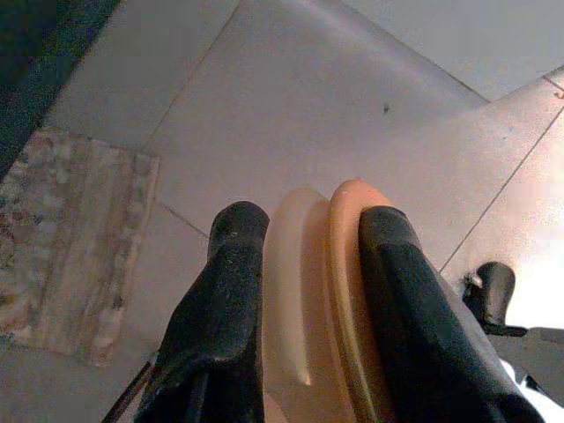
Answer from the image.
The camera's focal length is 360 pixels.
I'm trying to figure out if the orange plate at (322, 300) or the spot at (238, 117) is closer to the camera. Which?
the orange plate at (322, 300)
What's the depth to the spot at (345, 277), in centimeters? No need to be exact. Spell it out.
seven centimetres
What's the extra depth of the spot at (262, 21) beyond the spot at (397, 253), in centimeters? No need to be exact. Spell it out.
sixty-one centimetres
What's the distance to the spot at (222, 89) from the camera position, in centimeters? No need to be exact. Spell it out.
sixty-eight centimetres
